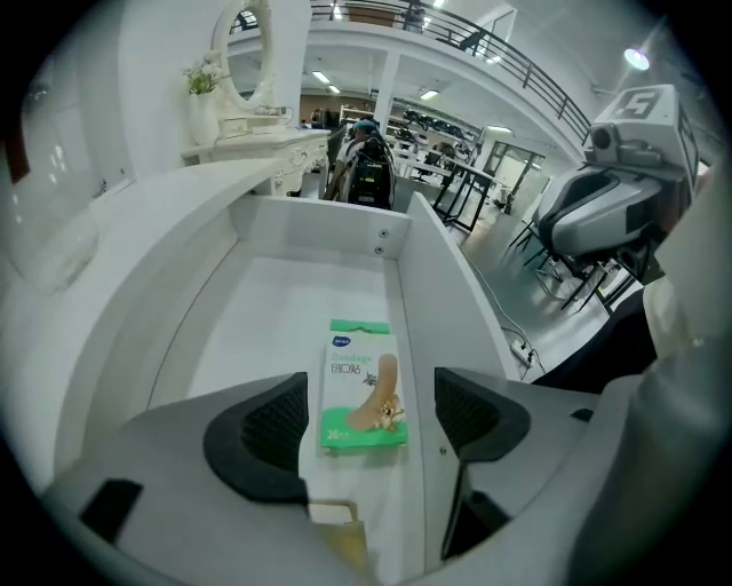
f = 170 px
Q: What's the as-the-crow-flies distance from the point at [368, 293] to the green-and-white bandage packet at pixel [364, 388]? In inches, please. Leave out the unit.
A: 5.1
Q: Which sits further from the lens, the green-and-white bandage packet at pixel [364, 388] or the point at [524, 318]?
A: point at [524, 318]
Q: What depth would a depth sensor at the camera report for the open drawer at pixel [310, 223]? In inches, please. Leave out the unit.
A: 9.6
Q: What is the depth value of the point at [228, 308]? In inches, please. Leave out the unit.
A: 7.1
